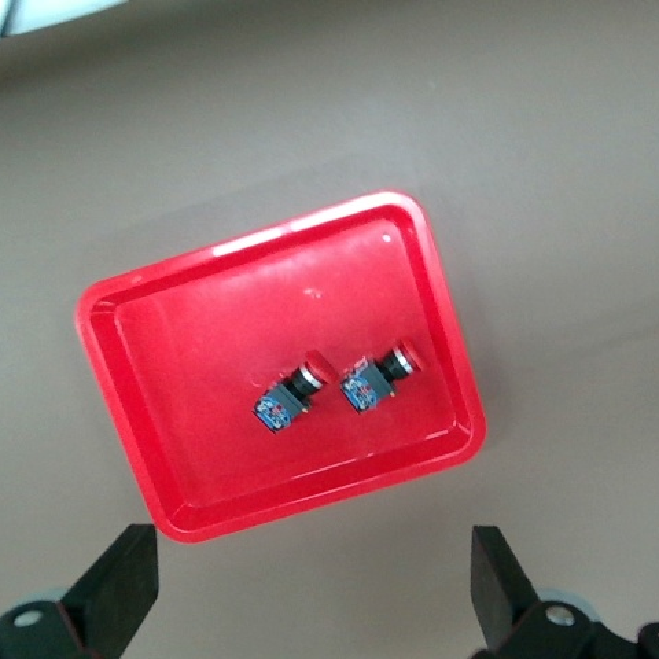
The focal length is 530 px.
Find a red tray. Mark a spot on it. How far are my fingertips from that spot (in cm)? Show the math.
Where the fingertips would meet: pixel (316, 536), depth ≈ 16.4 cm
Red tray: pixel (188, 335), depth ≈ 51.1 cm
Forward = object depth − fingertip depth = 51.1 − 16.4 = 34.7 cm
Right of the fingertips ≈ -14.5 cm
Down from the fingertips ≈ -6.2 cm
Distance = √(forward² + right² + down²) = √(34.7² + (-14.5)² + (-6.2)²) = 38.1 cm
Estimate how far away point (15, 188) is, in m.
0.490
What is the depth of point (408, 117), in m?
0.484
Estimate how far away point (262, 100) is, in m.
0.481
